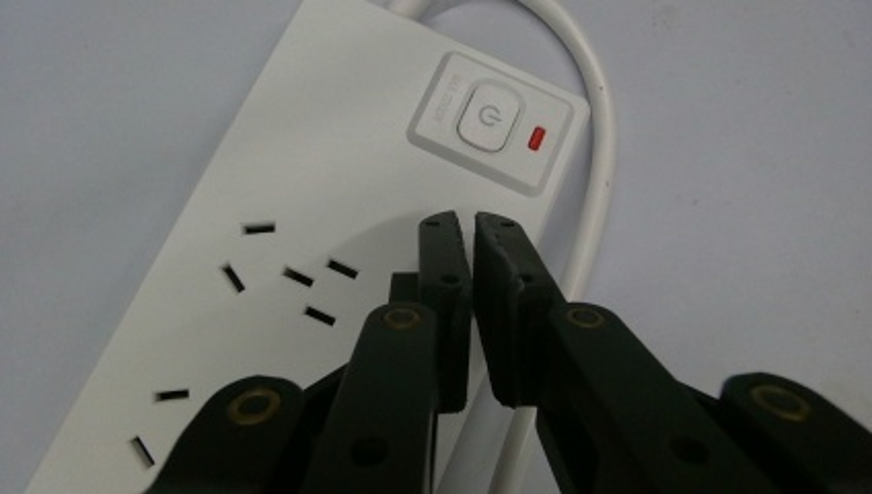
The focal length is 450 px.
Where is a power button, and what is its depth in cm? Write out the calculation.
Position in the image: (492, 110)
Endpoints: (465, 107), (511, 126)
Size in the image = sqrt((511 - 465)^2 + (126 - 107)^2) = 50 px
Actual size: about 1.3 cm
Distance from the camera = focal length * actual size / size in the image = 450 * 1.3 / 50 = 11.7 cm
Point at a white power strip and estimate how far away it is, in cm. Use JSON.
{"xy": [395, 128], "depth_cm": 11.6}
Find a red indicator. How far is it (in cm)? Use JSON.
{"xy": [537, 138], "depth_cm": 11.6}
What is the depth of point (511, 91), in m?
0.117
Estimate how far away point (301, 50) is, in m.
0.119
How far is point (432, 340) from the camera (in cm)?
6.7
